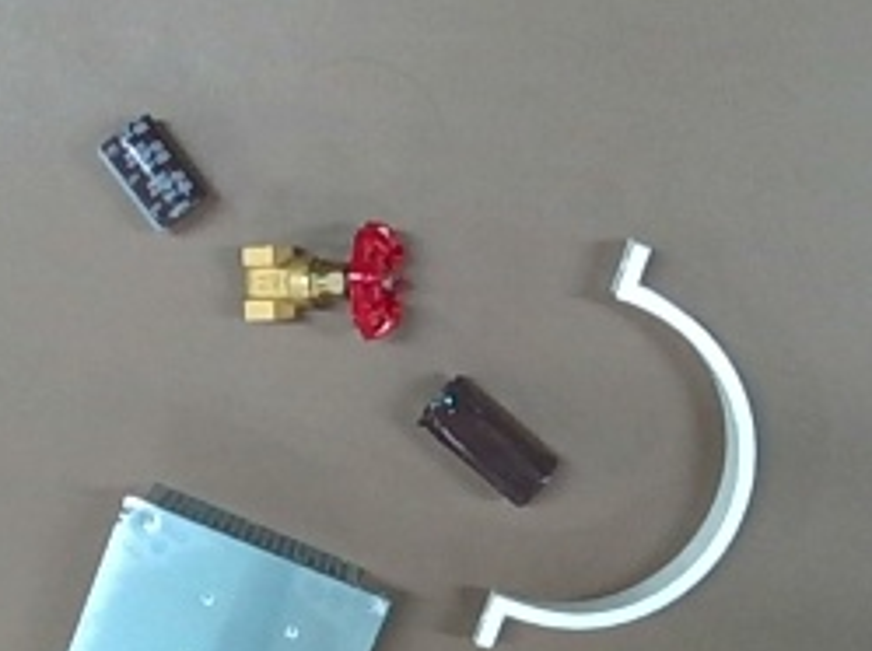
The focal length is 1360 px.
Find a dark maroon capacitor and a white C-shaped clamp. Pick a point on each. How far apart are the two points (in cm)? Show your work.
Dark maroon capacitor: at (488, 439), depth ~ 61.7 cm
White C-shaped clamp: at (614, 610), depth ~ 62.5 cm
Offset across the image ~ 9.9 cm
Depth offset = 62.5 - 61.7 = 0.8 cm
Straight-line distance = sqrt(offset across the image**2 + depth offset**2) = sqrt(9.9**2 + 0.8**2) = 9.9 cm
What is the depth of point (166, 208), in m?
0.611
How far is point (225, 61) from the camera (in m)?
0.624
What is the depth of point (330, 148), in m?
0.626
